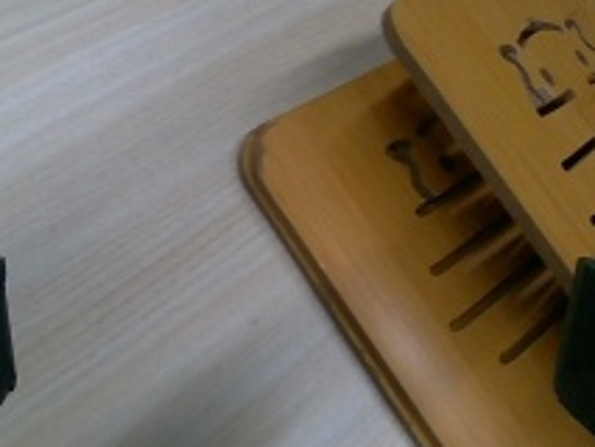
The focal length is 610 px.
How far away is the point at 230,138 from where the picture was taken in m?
0.17

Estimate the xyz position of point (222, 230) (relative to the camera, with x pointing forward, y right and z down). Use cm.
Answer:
(16.3, -2.1, 0.2)

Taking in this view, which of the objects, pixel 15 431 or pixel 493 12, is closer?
pixel 15 431

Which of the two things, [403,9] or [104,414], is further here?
[403,9]

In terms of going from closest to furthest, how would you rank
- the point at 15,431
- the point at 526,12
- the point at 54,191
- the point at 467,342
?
the point at 15,431, the point at 54,191, the point at 467,342, the point at 526,12

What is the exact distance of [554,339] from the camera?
182 millimetres

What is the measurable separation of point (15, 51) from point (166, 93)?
42 mm

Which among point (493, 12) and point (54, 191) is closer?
point (54, 191)

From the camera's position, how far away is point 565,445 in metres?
0.17

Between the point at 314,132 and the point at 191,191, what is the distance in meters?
0.04

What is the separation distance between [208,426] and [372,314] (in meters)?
0.05

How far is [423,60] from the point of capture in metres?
0.16

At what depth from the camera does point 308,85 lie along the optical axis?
0.19 metres

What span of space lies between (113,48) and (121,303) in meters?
0.07

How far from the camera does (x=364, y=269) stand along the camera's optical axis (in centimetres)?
16.5

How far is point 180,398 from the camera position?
14.3cm

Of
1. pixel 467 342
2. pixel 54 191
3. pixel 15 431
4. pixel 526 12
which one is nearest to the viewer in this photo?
pixel 15 431

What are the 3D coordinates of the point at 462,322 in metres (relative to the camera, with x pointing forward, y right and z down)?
(0.171, 0.045, 0.027)

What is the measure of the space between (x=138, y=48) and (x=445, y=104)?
3.40 inches

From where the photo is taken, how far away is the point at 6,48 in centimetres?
15.8

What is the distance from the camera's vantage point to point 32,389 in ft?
0.43

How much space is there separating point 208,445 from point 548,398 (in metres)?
0.10

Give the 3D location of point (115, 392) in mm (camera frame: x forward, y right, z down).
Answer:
(138, -43, 40)
